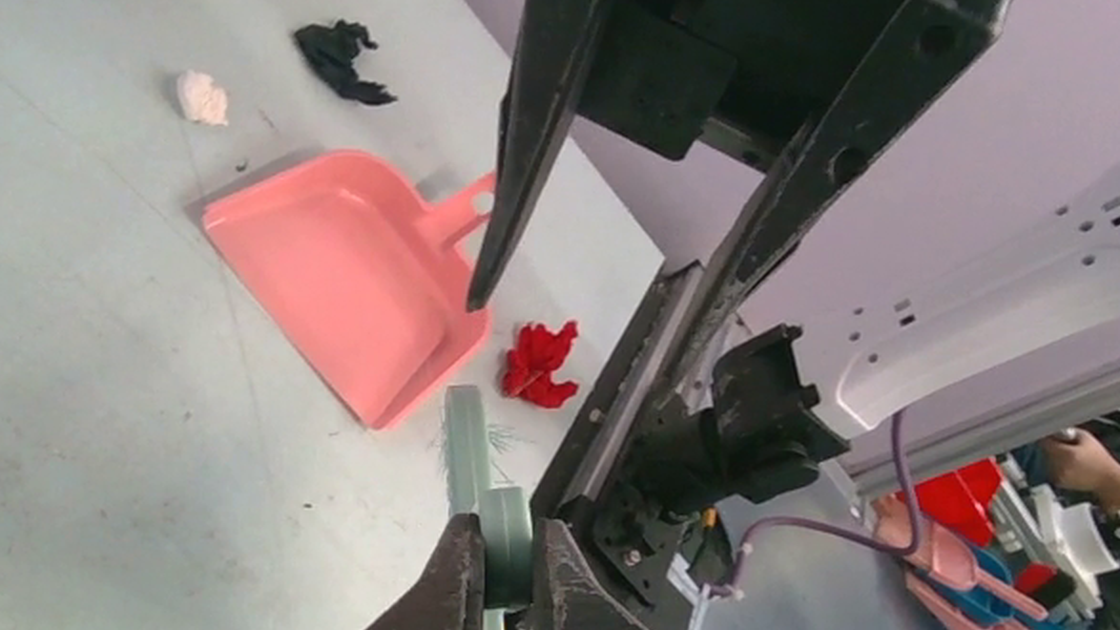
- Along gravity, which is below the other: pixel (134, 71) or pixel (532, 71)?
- pixel (134, 71)
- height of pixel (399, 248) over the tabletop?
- 0.0 cm
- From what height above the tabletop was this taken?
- 32.4 cm
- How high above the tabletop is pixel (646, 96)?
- 23.9 cm
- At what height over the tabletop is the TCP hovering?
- 22.3 cm
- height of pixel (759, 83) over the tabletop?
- 26.8 cm
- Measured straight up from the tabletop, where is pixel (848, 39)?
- 29.3 cm
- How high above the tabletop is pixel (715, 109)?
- 25.3 cm
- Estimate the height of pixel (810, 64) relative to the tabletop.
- 28.2 cm
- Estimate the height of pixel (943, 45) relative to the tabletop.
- 30.9 cm
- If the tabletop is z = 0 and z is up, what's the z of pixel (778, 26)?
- 28.1 cm
